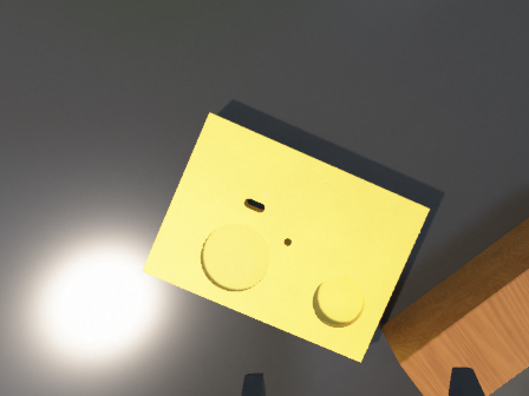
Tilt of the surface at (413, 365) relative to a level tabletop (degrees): 0
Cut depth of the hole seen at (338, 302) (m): 0.008
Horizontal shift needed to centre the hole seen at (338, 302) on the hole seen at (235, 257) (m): 0.080
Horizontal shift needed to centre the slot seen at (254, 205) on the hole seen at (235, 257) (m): 0.039
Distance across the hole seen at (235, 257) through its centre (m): 0.048
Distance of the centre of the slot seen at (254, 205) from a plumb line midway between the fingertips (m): 0.043
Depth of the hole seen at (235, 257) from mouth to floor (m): 0.004
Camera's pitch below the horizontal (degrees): 85
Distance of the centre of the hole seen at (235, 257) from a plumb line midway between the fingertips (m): 0.057
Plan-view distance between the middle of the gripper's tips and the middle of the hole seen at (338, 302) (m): 0.056
